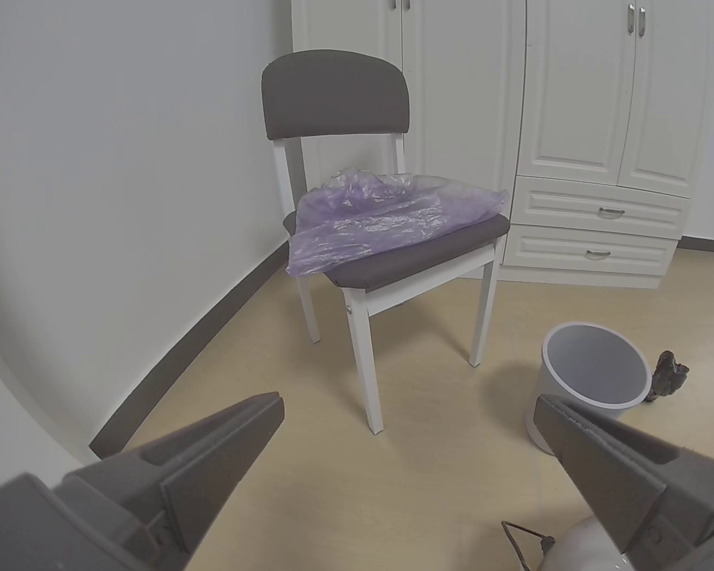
In terms of distance to the camera, between the point at (364, 490) and the point at (350, 294) the larger belongs to the point at (364, 490).
From the lens, the point at (589, 184) is about 72 cm away.
In camera coordinates, the point at (269, 303) has a depth of 111 cm.
The distance separating the point at (211, 252) and the point at (350, 294) is roughly 73 cm.
Along the camera's viewing axis, the point at (211, 252) is 93 cm out.
distance from the point at (250, 44) to the point at (269, 303) is roughly 104 cm
A straight line from the point at (432, 312) to the point at (589, 184) would be 74 cm long.
